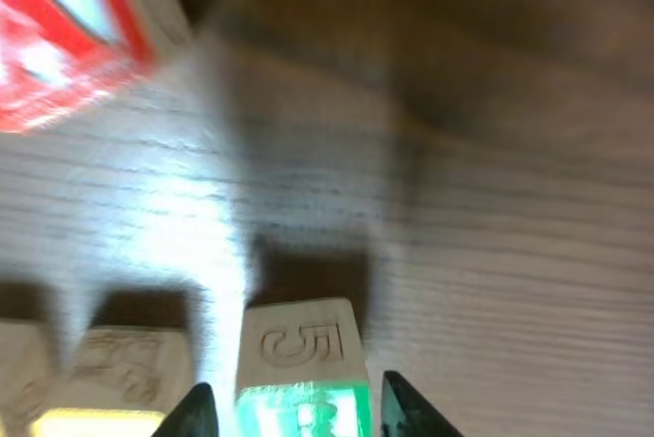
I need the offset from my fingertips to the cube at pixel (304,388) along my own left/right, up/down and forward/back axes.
Right 0.2 inches, up 0.2 inches, forward 0.1 inches.
